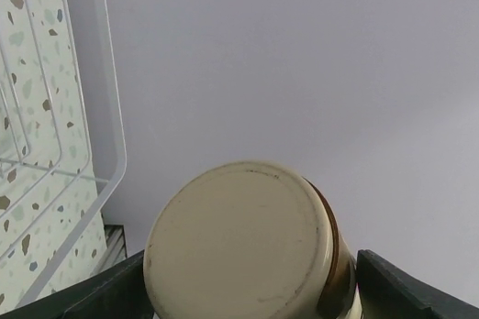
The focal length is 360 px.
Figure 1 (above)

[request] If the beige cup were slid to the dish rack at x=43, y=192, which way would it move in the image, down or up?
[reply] up
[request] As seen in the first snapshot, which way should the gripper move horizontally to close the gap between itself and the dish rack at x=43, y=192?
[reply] left
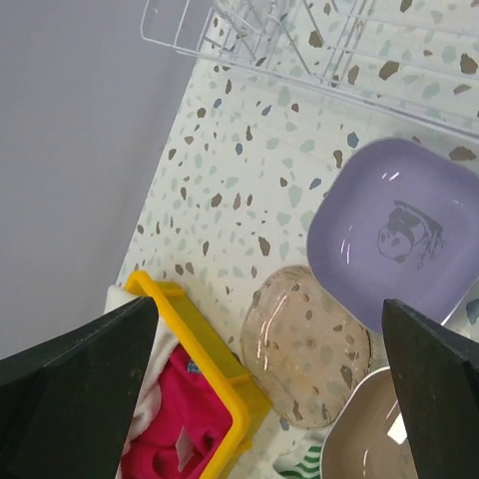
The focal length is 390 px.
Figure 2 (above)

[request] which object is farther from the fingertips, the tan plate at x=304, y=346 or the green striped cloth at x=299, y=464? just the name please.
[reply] green striped cloth
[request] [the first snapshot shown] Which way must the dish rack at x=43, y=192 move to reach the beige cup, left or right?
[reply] right
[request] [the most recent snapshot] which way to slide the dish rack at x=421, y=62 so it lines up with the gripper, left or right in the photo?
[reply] left
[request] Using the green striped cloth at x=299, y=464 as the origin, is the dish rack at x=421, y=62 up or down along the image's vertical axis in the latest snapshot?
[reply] up
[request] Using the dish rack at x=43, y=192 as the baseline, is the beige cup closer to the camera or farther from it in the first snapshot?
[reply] closer
